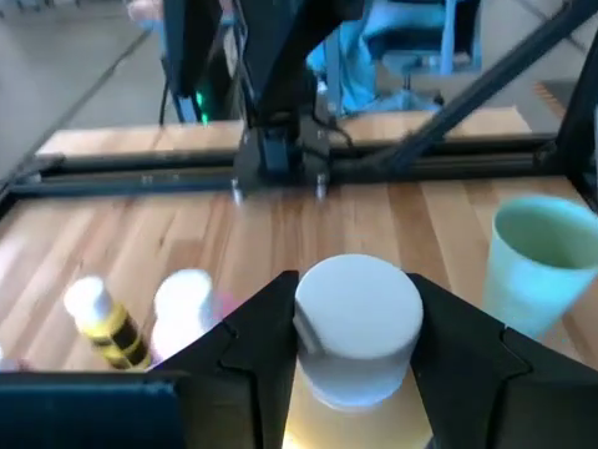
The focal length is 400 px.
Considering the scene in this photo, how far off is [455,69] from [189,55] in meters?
1.896

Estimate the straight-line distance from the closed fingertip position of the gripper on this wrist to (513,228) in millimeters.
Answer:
262

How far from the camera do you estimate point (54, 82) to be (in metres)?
3.165

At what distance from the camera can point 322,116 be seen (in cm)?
58.0

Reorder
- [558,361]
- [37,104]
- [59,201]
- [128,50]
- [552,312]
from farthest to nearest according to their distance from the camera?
1. [128,50]
2. [37,104]
3. [59,201]
4. [552,312]
5. [558,361]

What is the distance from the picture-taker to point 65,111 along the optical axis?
2775 millimetres

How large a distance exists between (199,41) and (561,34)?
14.74 inches

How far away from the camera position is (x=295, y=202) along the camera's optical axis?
0.507 m

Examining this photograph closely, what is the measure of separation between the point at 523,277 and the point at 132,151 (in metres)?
0.558

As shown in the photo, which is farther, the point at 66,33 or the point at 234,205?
the point at 66,33

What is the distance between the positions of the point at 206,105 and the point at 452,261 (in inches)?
62.15

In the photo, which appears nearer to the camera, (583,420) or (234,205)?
(583,420)

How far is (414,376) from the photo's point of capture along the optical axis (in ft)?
0.309

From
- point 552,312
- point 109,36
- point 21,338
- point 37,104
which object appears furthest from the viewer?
point 109,36

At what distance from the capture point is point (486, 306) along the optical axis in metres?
0.344

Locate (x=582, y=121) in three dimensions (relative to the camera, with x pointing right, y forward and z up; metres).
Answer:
(0.322, 0.443, 0.117)

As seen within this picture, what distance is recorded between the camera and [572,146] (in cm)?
46.4

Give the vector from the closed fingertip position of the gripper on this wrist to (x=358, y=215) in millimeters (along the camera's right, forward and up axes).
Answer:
(56, 368, 31)

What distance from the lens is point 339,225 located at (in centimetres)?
46.8

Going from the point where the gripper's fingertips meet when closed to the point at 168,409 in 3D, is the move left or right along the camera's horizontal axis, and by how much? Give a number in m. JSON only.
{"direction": "left", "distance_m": 0.026}

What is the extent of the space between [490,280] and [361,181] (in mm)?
235

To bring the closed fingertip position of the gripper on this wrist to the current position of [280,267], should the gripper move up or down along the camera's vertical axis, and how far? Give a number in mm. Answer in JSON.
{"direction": "down", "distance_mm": 25}

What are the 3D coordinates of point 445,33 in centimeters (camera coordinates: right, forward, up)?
(61.8, 167.3, 80.7)

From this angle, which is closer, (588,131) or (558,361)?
(558,361)

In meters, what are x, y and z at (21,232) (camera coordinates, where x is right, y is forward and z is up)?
(-0.344, 0.511, -0.010)

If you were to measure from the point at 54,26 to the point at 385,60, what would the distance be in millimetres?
4000

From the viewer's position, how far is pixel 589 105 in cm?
42.9
